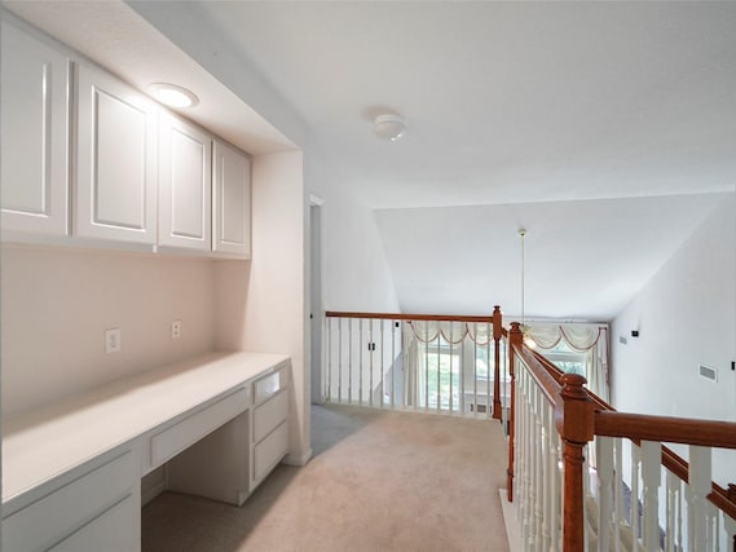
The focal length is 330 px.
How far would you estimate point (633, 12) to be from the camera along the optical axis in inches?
49.2

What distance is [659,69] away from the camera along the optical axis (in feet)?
5.17

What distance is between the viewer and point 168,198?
1626 mm

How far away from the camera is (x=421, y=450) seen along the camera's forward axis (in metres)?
2.50

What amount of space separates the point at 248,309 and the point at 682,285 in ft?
19.6

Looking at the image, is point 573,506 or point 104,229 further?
point 104,229

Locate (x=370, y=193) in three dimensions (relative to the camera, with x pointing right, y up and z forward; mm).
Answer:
(34, 997, 3918)

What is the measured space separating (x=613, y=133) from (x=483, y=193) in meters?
1.58

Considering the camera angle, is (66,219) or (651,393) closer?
(66,219)

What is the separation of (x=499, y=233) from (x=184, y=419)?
464cm

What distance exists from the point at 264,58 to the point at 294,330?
61.4 inches

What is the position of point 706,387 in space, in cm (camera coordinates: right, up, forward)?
(429, -141, 411)

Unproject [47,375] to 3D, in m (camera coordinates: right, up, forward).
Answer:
(-1.35, -0.42, 1.38)

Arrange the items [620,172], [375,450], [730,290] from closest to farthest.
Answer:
[375,450] < [620,172] < [730,290]

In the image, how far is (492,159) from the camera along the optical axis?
2.79 metres

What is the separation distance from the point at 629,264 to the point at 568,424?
5.82m

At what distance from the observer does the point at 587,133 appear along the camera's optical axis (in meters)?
2.27

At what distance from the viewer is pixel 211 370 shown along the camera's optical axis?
1.90m

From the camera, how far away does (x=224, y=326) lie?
7.77 feet

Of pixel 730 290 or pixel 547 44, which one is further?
pixel 730 290

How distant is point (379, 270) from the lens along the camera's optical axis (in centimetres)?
556

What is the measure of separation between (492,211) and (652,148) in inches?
81.0

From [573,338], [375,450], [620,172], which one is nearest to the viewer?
[375,450]
